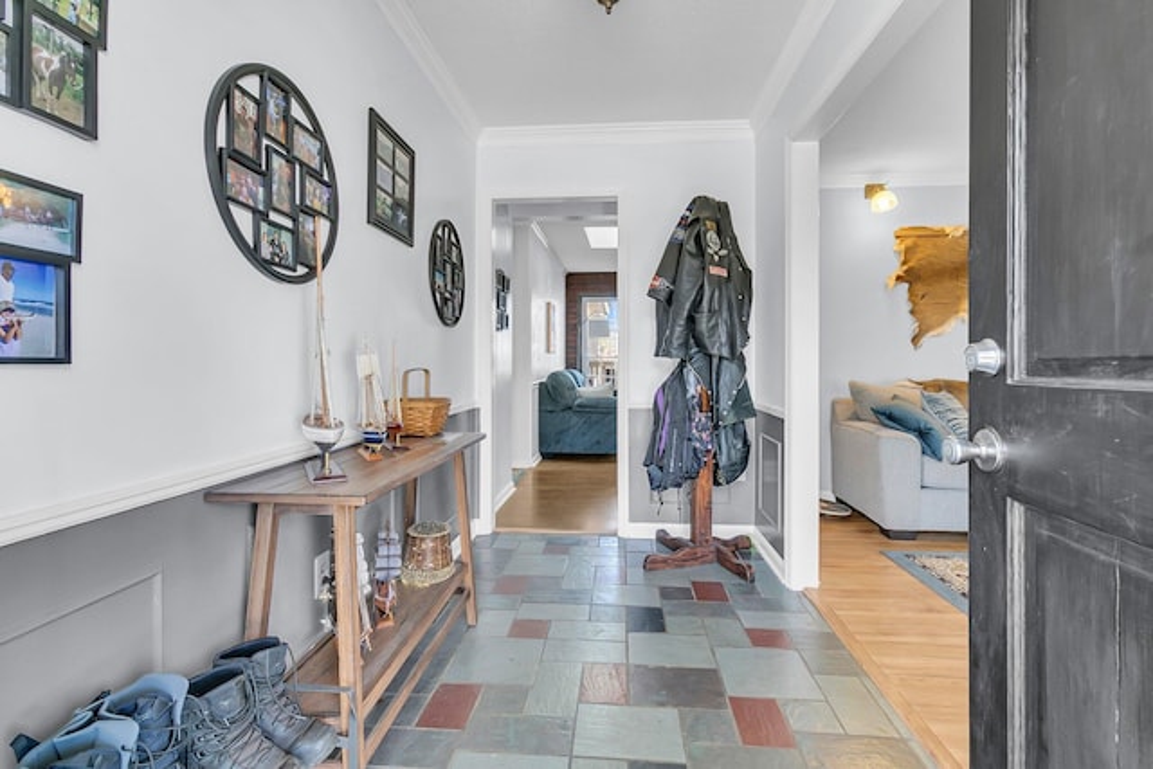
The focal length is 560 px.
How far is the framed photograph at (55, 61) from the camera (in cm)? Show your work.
Opposite edges: (25, 0), (96, 138)
True span ≈ 24.5 cm
Span in pixels = √((96 - 25)² + (138 - 0)²) = 155 px
Distance = focal length × true span / span in pixels = 560 × 24.5 / 155 = 88.5 cm
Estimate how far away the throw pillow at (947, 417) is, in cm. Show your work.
Opposite edges: (921, 391), (967, 437)
True span ≈ 38.1 cm
Span in pixels = √((967 - 921)² + (437 - 391)²) = 65 px
Distance = focal length × true span / span in pixels = 560 × 38.1 / 65 = 328.2 cm
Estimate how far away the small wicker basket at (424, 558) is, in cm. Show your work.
Opposite edges: (427, 521), (427, 587)
True span ≈ 23.0 cm
Span in pixels = 587 - 521 = 66 px
Distance = focal length × true span / span in pixels = 560 × 23.0 / 66 = 195.2 cm
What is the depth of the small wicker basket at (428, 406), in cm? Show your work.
Opposite edges: (425, 367), (425, 437)
True span ≈ 26.0 cm
Span in pixels = 437 - 367 = 70 px
Distance = focal length × true span / span in pixels = 560 × 26.0 / 70 = 208.0 cm
